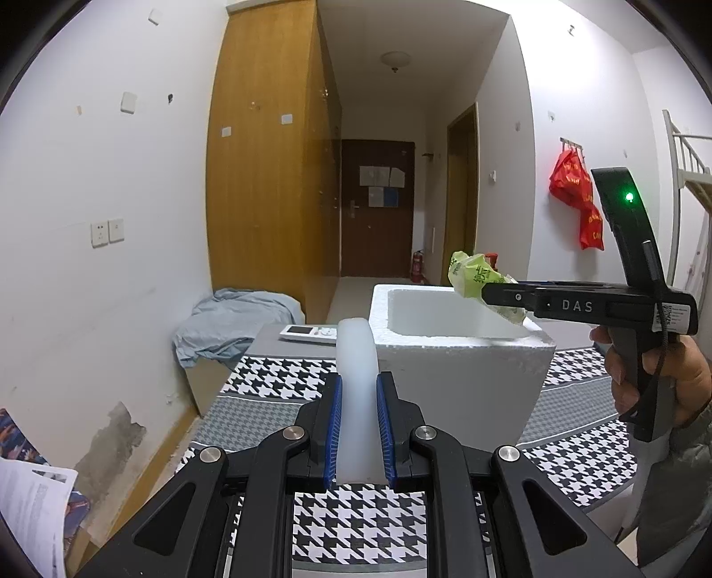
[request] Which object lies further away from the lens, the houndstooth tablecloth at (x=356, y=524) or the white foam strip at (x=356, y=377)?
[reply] I'd go with the houndstooth tablecloth.
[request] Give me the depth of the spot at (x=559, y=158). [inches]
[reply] That's 42 in.
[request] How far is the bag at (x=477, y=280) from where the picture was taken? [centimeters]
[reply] 21 cm from the camera.
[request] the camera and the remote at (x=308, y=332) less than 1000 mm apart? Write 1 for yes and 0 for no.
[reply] 1
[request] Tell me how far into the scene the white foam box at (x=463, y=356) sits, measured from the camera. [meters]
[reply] 0.21 m, roughly.
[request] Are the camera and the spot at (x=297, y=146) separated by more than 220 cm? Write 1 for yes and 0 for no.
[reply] 0
